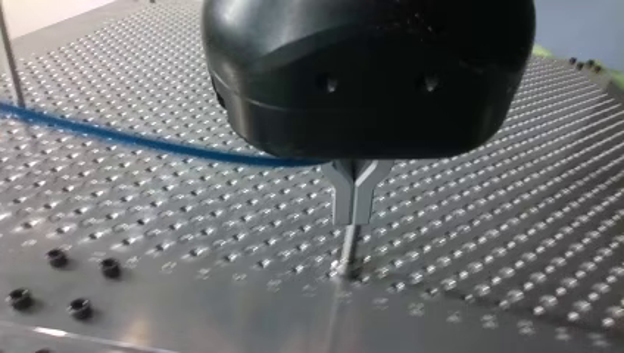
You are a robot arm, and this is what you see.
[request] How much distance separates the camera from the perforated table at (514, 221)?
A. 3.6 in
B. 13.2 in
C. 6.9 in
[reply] B
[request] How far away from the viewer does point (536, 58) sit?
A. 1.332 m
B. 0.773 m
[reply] B
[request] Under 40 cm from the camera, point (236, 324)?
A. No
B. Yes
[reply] B
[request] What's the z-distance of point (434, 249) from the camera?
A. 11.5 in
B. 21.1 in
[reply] A
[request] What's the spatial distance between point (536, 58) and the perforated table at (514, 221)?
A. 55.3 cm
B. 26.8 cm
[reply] A
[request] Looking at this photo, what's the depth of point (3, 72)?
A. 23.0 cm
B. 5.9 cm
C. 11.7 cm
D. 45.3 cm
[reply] D
